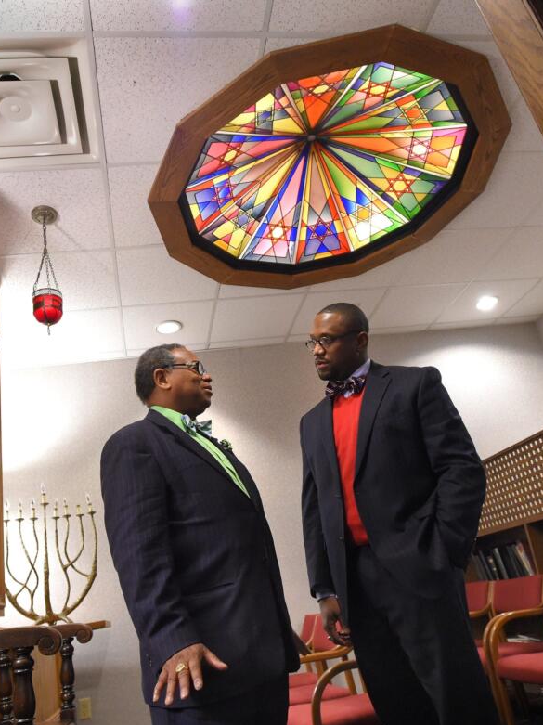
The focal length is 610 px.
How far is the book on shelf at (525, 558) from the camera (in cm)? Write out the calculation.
Edges: (517, 542), (531, 575)
Actual size ≈ 23.0 cm
Size in pixels = sqrt((531 - 517)^2 + (575 - 542)^2) = 36 px
Distance = focal length * actual size / size in pixels = 610 * 23.0 / 36 = 389.7 cm
